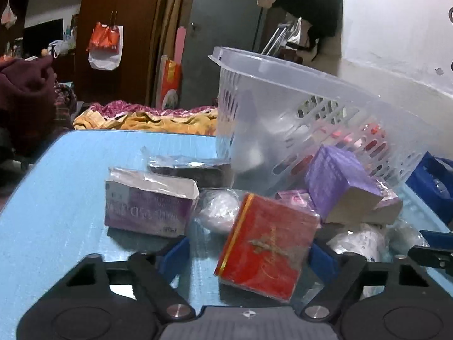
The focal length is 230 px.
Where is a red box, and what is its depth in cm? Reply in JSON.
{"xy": [267, 241], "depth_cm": 13.7}
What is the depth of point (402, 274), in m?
0.075
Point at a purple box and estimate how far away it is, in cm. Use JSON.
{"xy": [146, 205], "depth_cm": 14.8}
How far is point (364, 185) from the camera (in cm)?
15.3
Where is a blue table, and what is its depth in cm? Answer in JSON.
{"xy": [58, 184], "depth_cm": 17.5}
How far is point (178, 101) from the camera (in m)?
2.406
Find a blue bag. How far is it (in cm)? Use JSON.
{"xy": [439, 184], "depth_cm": 55.4}
